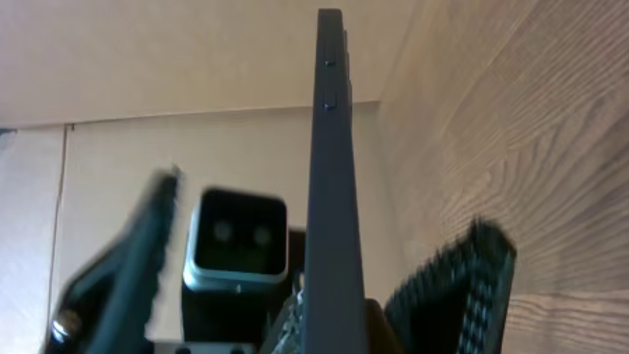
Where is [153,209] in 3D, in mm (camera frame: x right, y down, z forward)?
(-35, 7, 102)

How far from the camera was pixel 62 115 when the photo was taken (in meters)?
0.903

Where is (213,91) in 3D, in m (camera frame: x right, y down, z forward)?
(-0.181, -0.154, 0.827)

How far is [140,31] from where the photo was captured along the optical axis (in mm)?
627

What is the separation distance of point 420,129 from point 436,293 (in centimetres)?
51.8

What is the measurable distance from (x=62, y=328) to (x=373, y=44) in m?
0.619

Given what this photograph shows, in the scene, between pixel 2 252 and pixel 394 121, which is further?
pixel 2 252

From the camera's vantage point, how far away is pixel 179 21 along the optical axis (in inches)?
23.77

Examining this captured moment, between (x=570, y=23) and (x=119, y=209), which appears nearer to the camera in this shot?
(x=570, y=23)

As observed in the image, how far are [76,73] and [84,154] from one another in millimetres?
280

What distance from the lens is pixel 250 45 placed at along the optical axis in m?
0.670

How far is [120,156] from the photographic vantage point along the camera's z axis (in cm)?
96.8

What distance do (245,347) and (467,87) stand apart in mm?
372

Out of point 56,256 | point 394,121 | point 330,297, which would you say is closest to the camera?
point 330,297

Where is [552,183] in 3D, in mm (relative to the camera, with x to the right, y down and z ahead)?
(184, 6, 336)

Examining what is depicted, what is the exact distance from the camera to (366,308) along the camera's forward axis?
8.6 cm

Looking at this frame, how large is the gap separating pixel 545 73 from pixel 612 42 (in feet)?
0.235

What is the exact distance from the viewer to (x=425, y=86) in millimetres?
596

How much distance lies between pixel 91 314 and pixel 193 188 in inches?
32.52

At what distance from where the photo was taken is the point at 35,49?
664mm

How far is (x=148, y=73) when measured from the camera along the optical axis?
0.748m

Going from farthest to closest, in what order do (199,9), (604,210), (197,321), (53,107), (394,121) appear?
(53,107) → (394,121) → (199,9) → (604,210) → (197,321)

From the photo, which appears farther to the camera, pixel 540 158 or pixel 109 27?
pixel 109 27
